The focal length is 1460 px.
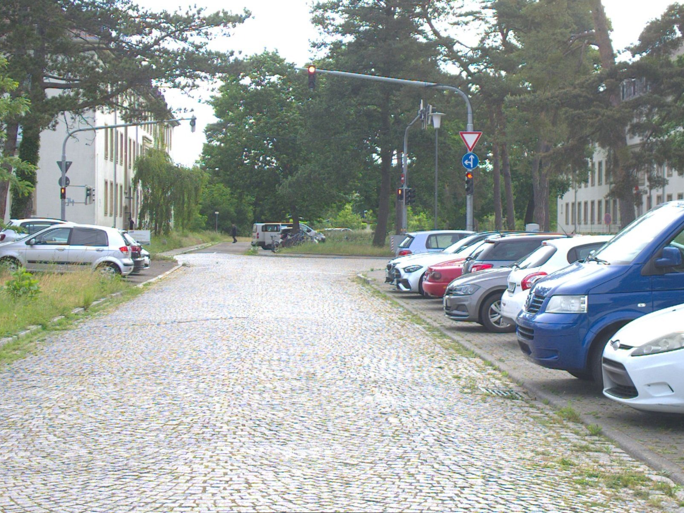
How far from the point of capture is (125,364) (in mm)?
16048

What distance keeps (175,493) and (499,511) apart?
1851mm

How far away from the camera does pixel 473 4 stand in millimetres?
77951

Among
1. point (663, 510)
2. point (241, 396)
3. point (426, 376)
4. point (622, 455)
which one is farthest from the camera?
point (426, 376)

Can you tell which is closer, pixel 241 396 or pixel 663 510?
pixel 663 510

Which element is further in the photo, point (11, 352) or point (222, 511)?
point (11, 352)

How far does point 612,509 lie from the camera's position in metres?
8.51

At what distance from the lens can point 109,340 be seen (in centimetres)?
1933

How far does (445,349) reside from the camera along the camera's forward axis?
19421 mm

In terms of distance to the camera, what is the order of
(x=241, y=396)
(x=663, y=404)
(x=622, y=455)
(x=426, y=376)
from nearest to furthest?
1. (x=622, y=455)
2. (x=663, y=404)
3. (x=241, y=396)
4. (x=426, y=376)

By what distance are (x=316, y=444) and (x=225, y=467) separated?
3.91 ft

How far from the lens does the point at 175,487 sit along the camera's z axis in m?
8.56

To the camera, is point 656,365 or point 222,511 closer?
point 222,511

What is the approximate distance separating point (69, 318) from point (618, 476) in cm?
1463

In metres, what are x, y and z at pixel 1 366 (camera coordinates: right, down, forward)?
(-3.88, 1.24, 16.64)

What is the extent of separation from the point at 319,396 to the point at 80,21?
51965 mm

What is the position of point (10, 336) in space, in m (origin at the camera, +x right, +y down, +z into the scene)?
(-4.24, 1.02, 18.66)

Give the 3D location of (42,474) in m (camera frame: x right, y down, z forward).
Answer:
(-1.86, 1.34, 9.05)

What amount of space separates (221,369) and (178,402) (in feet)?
8.99

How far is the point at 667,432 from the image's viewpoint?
11929mm

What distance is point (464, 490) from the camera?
28.7 feet

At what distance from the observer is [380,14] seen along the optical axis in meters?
78.1

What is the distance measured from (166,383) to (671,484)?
616cm
